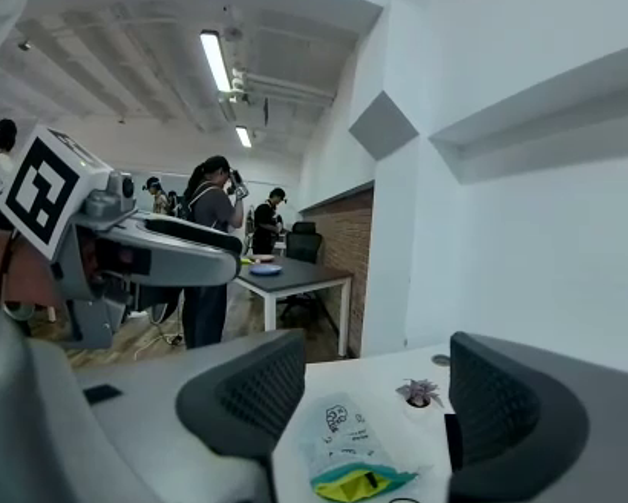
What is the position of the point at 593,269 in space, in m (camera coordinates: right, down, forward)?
(0.579, 0.066, 0.267)

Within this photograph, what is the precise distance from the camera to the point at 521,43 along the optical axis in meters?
0.254

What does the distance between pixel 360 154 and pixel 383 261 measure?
95.1 cm

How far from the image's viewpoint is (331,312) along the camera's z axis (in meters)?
2.637

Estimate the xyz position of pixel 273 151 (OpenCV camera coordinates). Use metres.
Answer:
(-1.018, -2.281, 5.184)

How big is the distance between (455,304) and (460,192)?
16.56 inches

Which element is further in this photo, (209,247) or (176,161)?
(176,161)

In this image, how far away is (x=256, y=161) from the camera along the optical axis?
5.174 m

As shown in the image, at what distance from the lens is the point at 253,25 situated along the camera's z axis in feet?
5.474

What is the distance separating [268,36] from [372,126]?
7.388 feet

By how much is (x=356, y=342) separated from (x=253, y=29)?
323.7 centimetres

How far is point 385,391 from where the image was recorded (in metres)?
0.503

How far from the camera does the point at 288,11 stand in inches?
31.45

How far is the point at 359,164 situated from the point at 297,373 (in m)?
1.665

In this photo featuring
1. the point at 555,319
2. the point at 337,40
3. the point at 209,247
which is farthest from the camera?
the point at 337,40

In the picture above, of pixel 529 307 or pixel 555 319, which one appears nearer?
pixel 555 319

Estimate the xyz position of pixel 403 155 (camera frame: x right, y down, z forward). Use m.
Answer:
(0.338, -0.375, 0.802)

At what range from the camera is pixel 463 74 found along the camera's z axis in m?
0.461

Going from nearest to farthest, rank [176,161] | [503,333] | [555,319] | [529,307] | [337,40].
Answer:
[555,319] < [529,307] < [503,333] < [337,40] < [176,161]

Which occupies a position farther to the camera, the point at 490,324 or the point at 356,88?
the point at 356,88

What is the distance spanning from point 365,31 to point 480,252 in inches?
47.09

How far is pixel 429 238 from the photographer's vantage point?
2.371 feet

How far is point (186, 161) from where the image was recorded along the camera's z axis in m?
4.780
